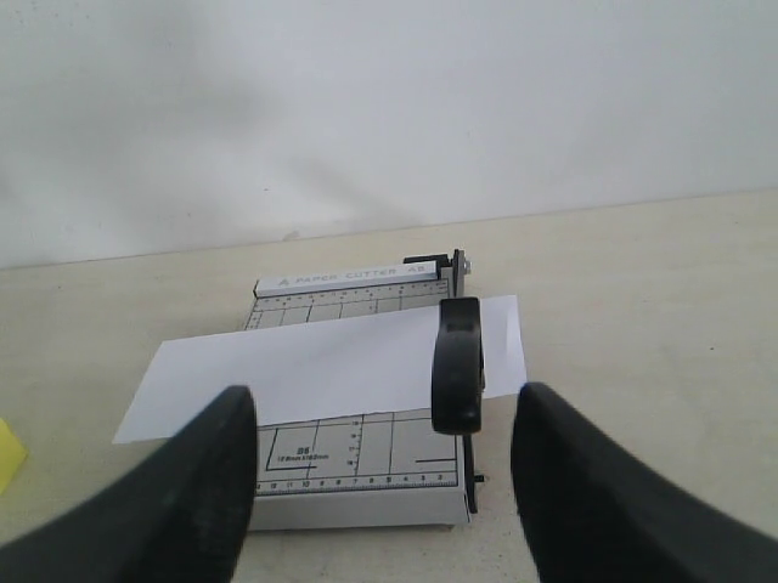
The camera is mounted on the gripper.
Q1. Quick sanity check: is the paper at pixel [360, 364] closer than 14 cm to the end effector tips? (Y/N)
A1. N

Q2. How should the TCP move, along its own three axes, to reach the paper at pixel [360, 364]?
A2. 1.6 cm left, 14.9 cm down, 28.3 cm forward

